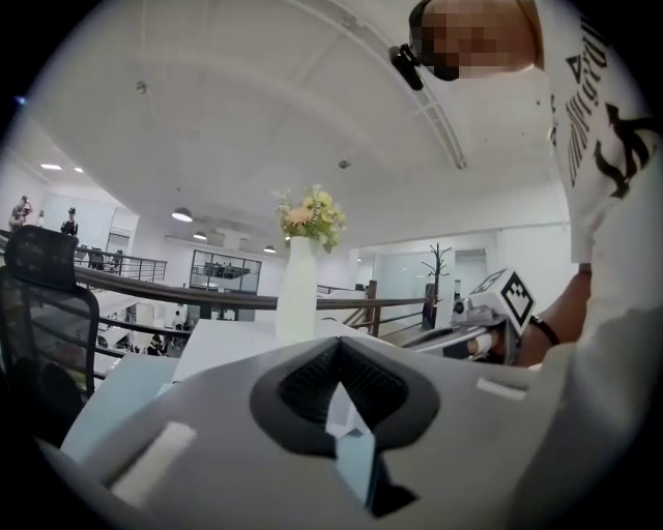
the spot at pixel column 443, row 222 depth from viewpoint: 8.2 feet.
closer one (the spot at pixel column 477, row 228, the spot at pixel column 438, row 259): The spot at pixel column 438, row 259.
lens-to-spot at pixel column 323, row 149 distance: 7.8 feet.
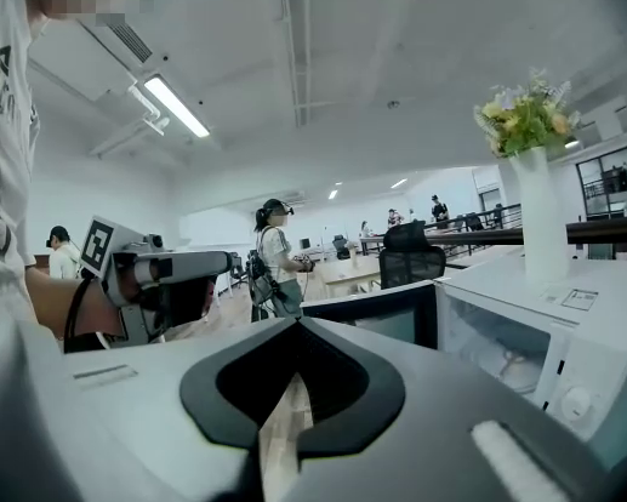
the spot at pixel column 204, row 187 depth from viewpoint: 10.5 feet.
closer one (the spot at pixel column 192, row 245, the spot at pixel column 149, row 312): The spot at pixel column 149, row 312.
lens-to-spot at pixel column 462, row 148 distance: 9.5 feet.
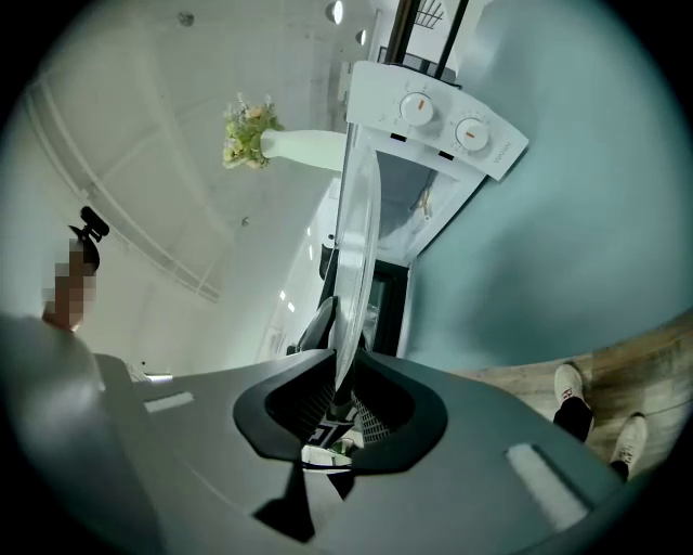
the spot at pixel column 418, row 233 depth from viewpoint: 1.3 feet.
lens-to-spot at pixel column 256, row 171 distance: 9.1 feet.
